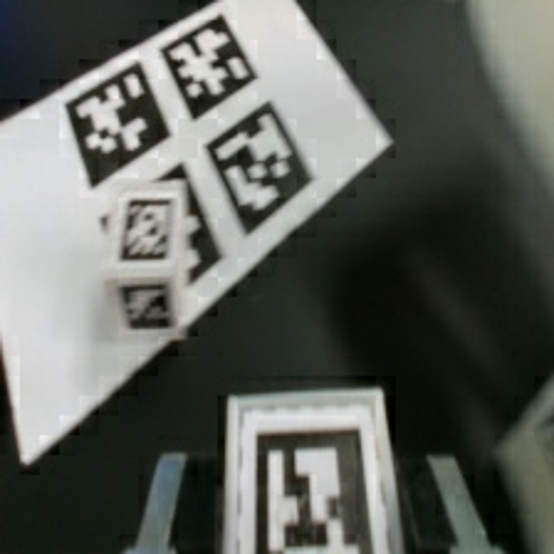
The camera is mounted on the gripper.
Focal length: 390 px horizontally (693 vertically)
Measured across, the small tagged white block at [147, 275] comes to 3cm.
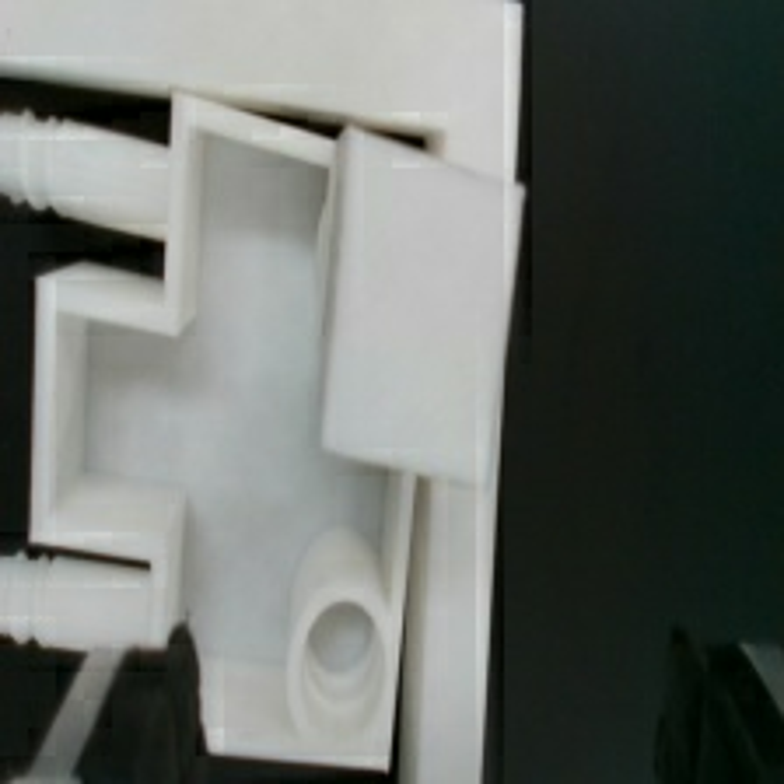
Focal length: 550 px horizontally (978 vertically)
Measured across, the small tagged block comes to 3cm.
